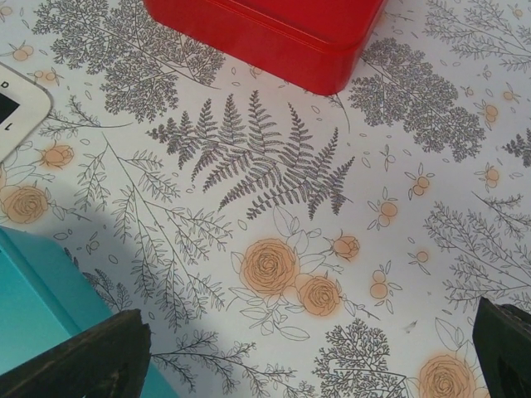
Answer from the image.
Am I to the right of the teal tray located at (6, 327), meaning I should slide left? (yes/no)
Yes
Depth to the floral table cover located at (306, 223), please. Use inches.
Maybe 10.4 in.
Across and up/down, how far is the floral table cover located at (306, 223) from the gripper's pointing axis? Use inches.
To line the gripper up with the floral table cover located at (306, 223) in its own frame, it should move 0.4 in left and 2.2 in down.
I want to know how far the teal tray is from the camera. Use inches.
The depth is 8.7 in.
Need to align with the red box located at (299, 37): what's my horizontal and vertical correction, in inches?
The move is 0.6 in left and 2.7 in up.
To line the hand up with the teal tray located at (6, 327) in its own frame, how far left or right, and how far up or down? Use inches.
The alignment correction needed for the teal tray located at (6, 327) in the gripper's own frame is 7.7 in left and 3.7 in down.
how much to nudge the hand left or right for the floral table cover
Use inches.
From here, 0.4 in left.
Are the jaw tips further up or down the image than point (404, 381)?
The jaw tips are further up in the image.
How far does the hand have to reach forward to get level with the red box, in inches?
7.7 in along the approach axis.
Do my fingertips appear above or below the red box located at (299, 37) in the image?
In the image, the fingertips are below the red box located at (299, 37).
